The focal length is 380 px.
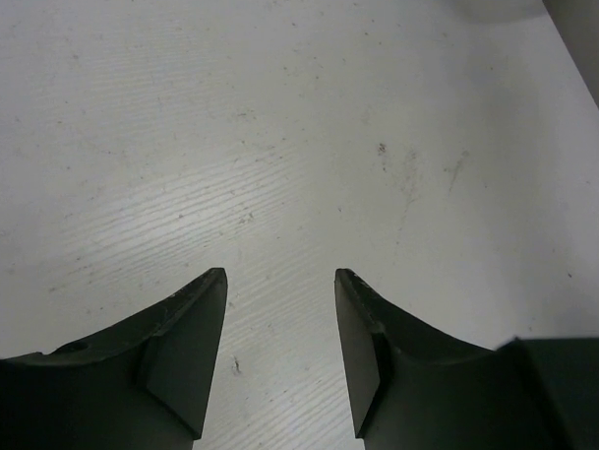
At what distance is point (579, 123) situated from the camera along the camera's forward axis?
0.470 meters

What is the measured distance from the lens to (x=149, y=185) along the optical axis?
0.221 m

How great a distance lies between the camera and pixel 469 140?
366 millimetres

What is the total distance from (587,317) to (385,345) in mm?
412

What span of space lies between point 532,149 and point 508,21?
0.164m

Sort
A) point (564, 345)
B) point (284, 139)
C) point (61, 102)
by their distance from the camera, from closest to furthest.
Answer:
point (564, 345) < point (61, 102) < point (284, 139)

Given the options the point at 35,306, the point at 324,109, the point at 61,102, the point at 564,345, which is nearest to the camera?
the point at 564,345

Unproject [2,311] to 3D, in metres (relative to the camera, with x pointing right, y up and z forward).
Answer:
(-0.141, -0.041, 0.175)

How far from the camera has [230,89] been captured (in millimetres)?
262

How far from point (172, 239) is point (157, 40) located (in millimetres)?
132

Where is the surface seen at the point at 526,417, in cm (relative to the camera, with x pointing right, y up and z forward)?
(2.2, -1.8, 3.6)

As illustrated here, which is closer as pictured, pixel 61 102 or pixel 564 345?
pixel 564 345

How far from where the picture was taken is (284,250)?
250 millimetres

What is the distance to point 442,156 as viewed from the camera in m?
0.343

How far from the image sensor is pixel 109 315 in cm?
19.5

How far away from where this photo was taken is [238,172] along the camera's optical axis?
249 millimetres

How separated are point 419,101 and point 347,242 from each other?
0.528 feet

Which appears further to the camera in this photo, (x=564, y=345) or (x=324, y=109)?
(x=324, y=109)

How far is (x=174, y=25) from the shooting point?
25.6 cm

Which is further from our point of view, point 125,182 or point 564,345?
point 125,182

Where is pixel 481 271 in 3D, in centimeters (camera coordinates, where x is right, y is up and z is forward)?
(15.6, -4.0, 32.9)

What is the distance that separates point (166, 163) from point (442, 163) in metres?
0.234

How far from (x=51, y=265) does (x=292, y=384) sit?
0.149 metres
